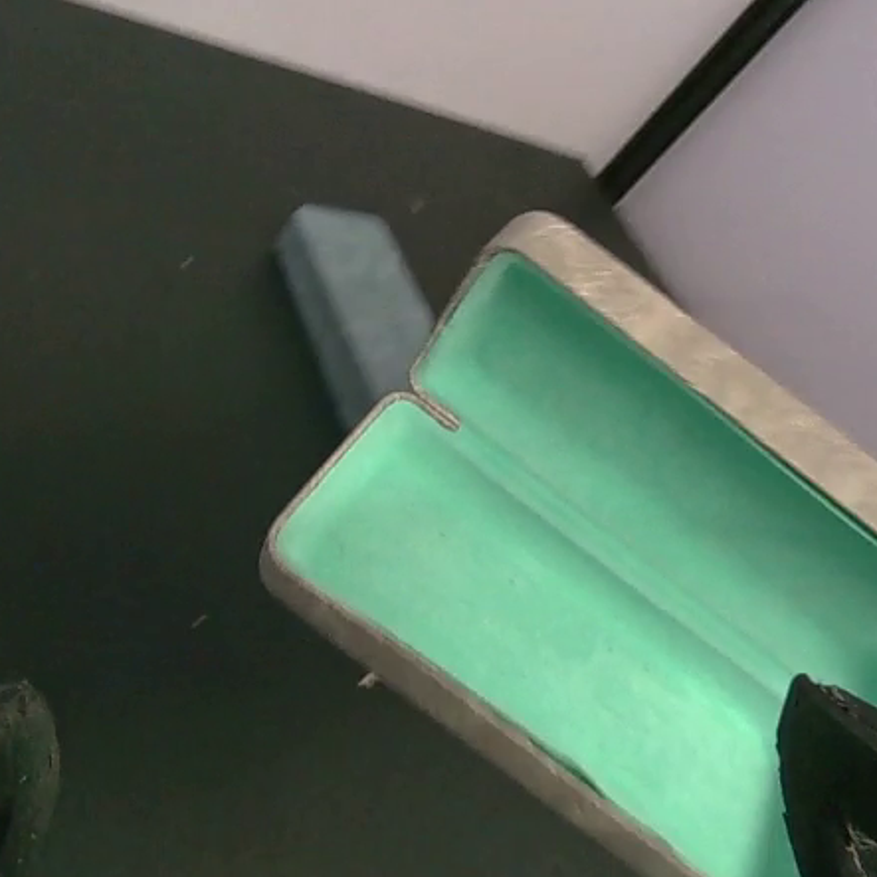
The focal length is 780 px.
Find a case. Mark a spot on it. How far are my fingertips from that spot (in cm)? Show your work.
Where the fingertips would meet: at (421, 725), depth ≈ 9.6 cm
Case: at (592, 541), depth ≈ 19.9 cm
Ahead = object depth − fingertip depth = 19.9 − 9.6 = 10.3 cm
Right of the fingertips ≈ 4.5 cm
Down from the fingertips ≈ -1.1 cm
Straight-line distance = √(ahead² + right² + down²) = √(10.3² + 4.5² + (-1.1)²) = 11.3 cm
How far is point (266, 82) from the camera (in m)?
0.580
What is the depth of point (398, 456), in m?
0.201
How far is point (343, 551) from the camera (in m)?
0.183
